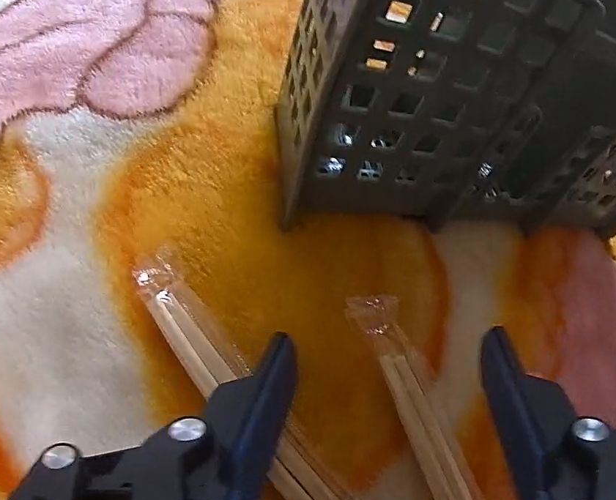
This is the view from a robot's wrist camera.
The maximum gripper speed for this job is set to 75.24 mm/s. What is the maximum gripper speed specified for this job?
The maximum gripper speed specified for this job is 75.24 mm/s.

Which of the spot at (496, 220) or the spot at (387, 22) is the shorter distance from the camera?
the spot at (387, 22)

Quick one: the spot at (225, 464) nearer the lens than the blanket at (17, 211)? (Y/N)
Y

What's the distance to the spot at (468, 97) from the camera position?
11.8 cm

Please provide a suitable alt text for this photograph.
Two wrapped pairs of wooden sticks lie on a plush, colourful fabric beside a dark perforated plastic holder.

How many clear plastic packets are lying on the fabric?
Two packets

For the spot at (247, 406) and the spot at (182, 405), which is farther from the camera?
the spot at (182, 405)

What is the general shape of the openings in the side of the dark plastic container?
Square or rectangular

